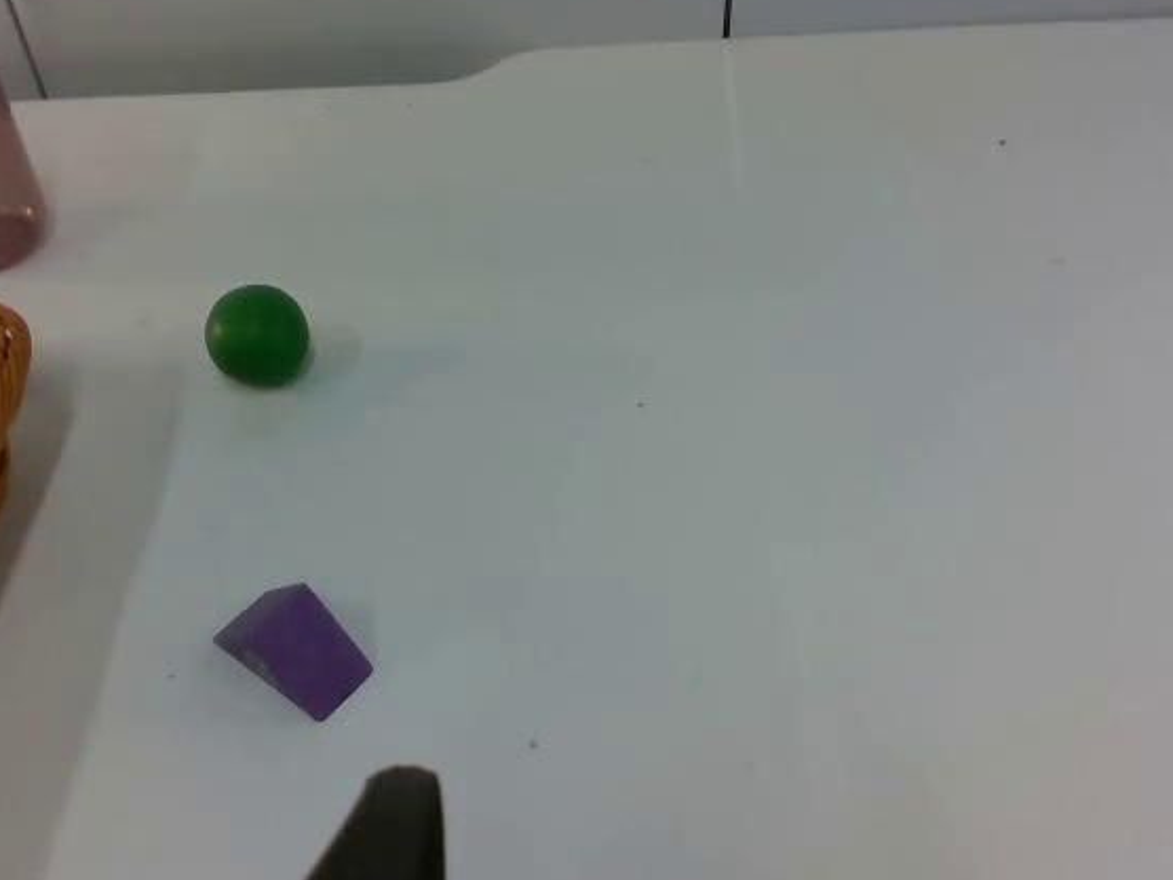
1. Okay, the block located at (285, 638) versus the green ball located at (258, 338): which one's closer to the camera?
The block.
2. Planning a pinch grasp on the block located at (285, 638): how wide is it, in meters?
About 0.033 meters.
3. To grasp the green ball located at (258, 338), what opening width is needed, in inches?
About 1.7 inches.
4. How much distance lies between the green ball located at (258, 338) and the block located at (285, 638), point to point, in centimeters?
About 15.9 centimeters.
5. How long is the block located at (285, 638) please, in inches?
About 2.0 inches.
